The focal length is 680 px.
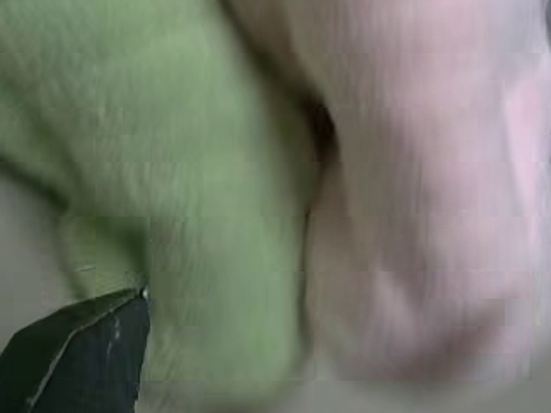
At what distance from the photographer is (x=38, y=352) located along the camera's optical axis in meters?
0.074

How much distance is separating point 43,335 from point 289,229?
0.051 meters

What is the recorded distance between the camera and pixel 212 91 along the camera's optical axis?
4.13 inches

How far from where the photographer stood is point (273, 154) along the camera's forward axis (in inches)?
4.40

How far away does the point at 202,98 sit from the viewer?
0.342 ft

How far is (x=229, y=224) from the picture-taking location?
11.4 centimetres

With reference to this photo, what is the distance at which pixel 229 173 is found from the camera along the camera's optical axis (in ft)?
0.362

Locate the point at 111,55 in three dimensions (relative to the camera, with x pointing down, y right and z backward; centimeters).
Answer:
(-2.2, -2.4, -10.0)

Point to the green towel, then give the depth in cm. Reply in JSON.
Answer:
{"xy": [77, 58], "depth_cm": 10.1}

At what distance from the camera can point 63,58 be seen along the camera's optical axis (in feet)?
0.334

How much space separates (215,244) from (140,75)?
0.031 meters

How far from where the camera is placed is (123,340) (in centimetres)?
9.2

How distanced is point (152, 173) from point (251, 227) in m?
0.020

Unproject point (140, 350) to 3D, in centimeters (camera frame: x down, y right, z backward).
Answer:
(2.1, -2.0, -9.8)
